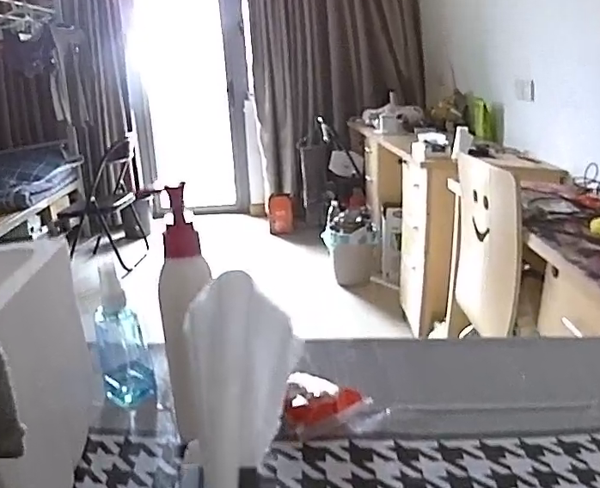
pixel column 270, row 380 depth: 12 centimeters
pixel column 72, row 474 → pixel column 131, row 359 length: 12 centimeters
camera distance difference pixel column 313, row 250 vs pixel column 72, row 474: 279 centimeters
Euclidean distance pixel column 270, row 380 to pixel column 101, row 115: 378 centimeters
lens-to-pixel column 293, row 197 distance: 363 centimeters
lens-to-pixel column 131, row 359 distance: 43 centimeters
pixel column 393, row 9–pixel column 313, row 250 distance: 186 centimeters
camera range to pixel column 393, row 9: 346 centimeters
